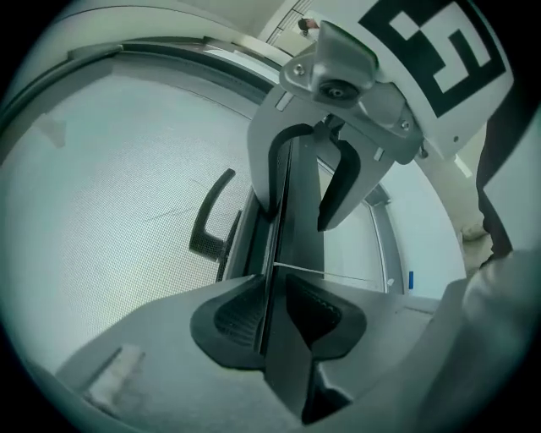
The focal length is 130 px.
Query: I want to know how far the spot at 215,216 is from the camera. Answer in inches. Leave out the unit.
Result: 7.0
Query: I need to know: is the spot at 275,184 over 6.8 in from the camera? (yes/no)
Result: No
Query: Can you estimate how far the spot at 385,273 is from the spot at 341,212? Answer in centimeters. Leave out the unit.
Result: 65.2
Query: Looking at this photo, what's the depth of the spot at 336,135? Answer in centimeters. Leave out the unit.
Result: 7.5
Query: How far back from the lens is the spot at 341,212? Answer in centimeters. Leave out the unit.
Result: 10.9
